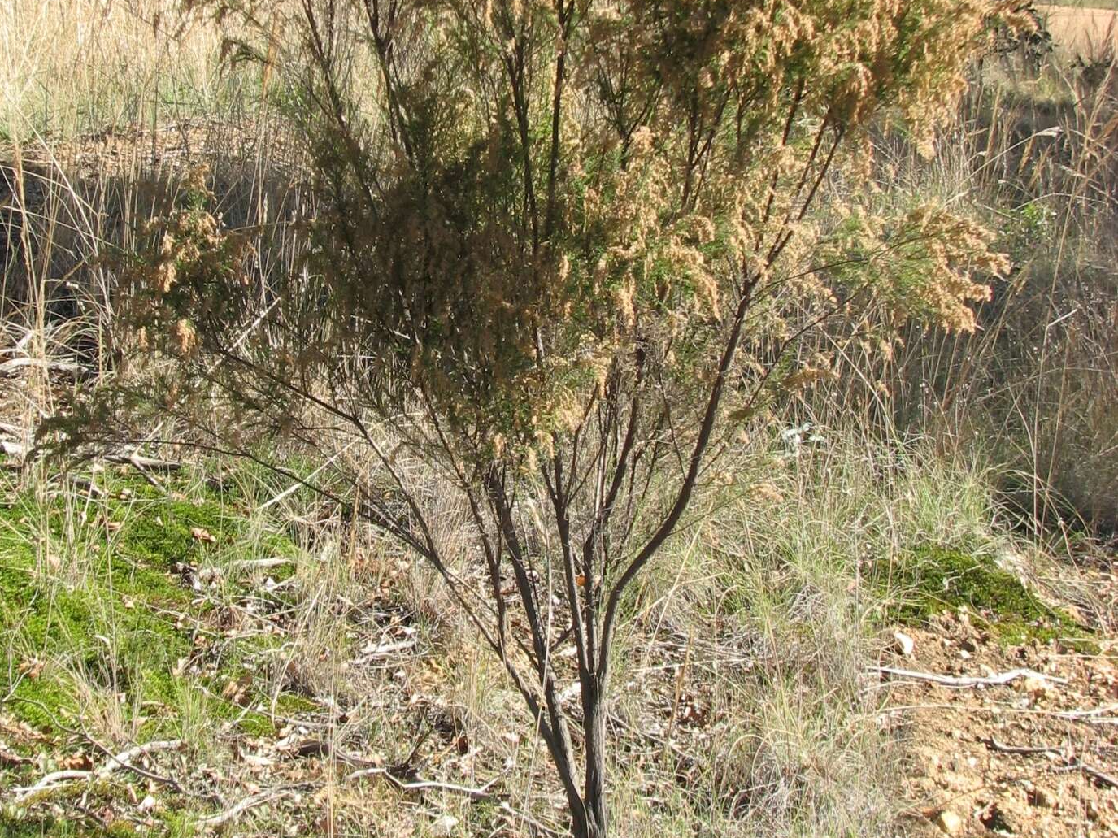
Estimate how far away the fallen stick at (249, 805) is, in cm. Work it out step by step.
Edges: (196, 828), (294, 784)
Physical size ≈ 22.7 cm
Apparent size = √((294 − 196)² + (828 − 784)²) = 107 px
Focal length ≈ 1380 px
Distance from the camera = focal length × physical size / apparent size = 1380 × 22.7 / 107 = 292.8 cm
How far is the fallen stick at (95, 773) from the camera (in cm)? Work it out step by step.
Edges: (6, 799), (184, 742)
Physical size ≈ 39.4 cm
Apparent size = √((184 − 6)² + (799 − 742)²) = 187 px
Distance from the camera = focal length × physical size / apparent size = 1380 × 39.4 / 187 = 290.8 cm
